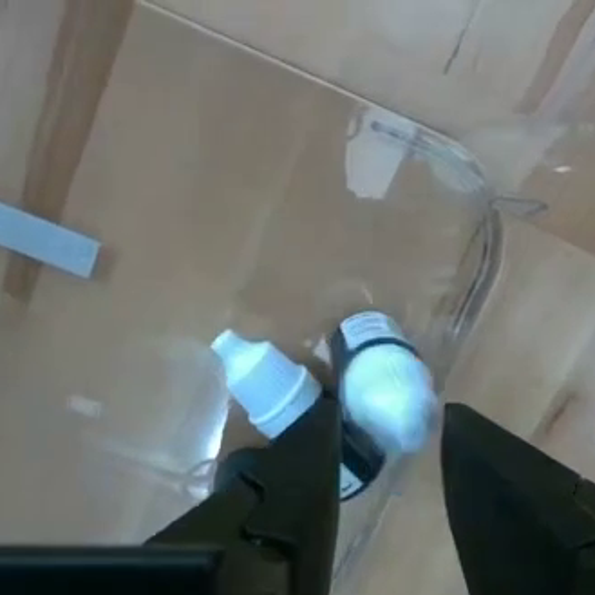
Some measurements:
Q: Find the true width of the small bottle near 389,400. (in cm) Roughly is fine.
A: 2 cm wide.
